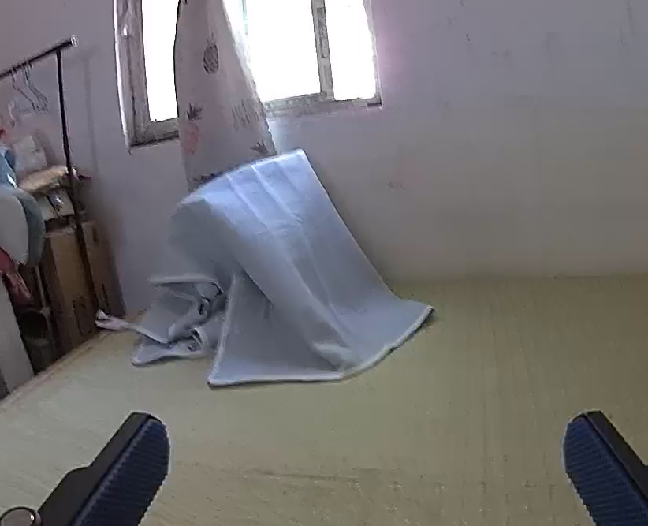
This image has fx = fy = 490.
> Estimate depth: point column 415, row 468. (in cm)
70.8cm or so.
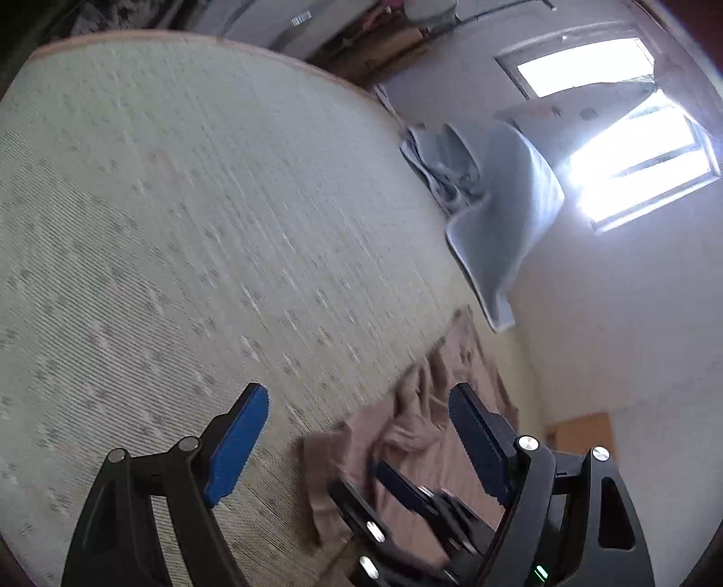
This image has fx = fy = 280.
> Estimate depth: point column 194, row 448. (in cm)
6.6cm or so.
